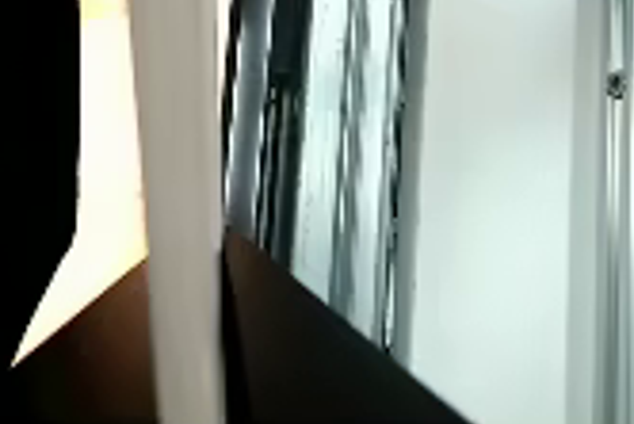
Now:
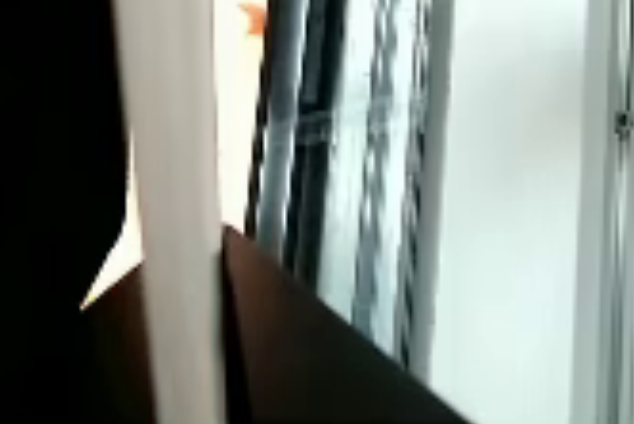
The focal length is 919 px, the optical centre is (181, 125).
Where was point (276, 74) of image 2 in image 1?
[244, 44]
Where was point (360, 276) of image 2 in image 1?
[337, 252]
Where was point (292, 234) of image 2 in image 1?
[263, 209]
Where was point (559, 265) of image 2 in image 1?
[550, 236]
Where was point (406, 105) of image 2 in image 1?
[383, 72]
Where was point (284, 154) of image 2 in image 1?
[254, 127]
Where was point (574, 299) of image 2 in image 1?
[567, 271]
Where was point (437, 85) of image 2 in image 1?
[415, 51]
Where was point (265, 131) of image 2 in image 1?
[233, 103]
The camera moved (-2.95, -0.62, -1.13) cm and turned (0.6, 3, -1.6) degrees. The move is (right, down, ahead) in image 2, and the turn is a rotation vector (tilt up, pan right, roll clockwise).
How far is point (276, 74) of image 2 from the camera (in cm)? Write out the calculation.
In image 1: (244, 44)
Lens distortion: small
Corrected for the turn = (244, 44) rotated by (-0.6, -3, 1.6) degrees = (198, 55)
Shift in x = 198 - 276 = -78 px
Pixels from centre = 198 - 181 = 17 px
Depth = (focal length * move right - pixels from centre * move ahead) / shift = (919 * (-2.95) - 17 * (-1.13)) / (-78) = (-2711.05 - (-19.21)) / (-78) = -2691.84 / (-78) = 34.5 cm
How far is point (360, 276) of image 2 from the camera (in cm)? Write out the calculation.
In image 1: (337, 252)
Lens distortion: small
Corrected for the turn = (337, 252) rotated by (-0.6, -3, 1.6) degrees = (284, 264)
Shift in x = 284 - 360 = -76 px
Pixels from centre = 284 - 181 = 103 px
Depth = (focal length * move right - pixels from centre * move ahead) / shift = (919 * (-2.95) - 103 * (-1.13)) / (-76) = (-2711.05 - (-116.39)) / (-76) = -2594.66 / (-76) = 34.1 cm
